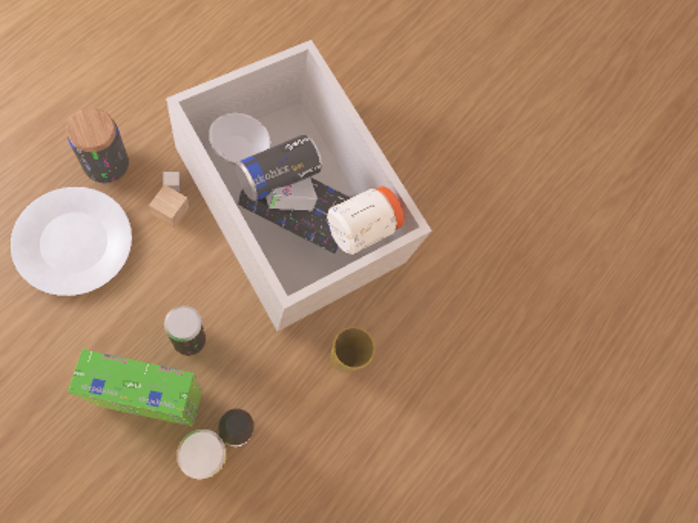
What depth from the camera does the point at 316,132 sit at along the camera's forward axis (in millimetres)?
1230

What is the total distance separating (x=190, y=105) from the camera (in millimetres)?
1050

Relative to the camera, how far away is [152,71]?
1217 mm

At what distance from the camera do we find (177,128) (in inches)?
41.74

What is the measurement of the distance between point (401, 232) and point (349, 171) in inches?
6.50

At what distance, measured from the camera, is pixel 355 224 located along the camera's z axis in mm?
979

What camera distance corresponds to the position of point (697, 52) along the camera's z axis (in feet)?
4.710

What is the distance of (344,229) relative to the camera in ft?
3.212

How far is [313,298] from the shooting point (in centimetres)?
100.5

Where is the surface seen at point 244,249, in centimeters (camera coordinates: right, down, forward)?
(-16.1, -1.9, 101.8)

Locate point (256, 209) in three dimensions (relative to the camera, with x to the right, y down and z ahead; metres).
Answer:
(-0.149, -0.084, 1.065)

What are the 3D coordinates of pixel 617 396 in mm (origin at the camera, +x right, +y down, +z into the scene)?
(471, 236, 1174)

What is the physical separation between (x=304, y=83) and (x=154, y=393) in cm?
61.1

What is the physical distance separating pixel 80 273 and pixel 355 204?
1.542 feet

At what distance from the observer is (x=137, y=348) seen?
3.506 feet

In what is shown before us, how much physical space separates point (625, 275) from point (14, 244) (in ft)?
3.528

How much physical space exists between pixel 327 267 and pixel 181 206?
268mm
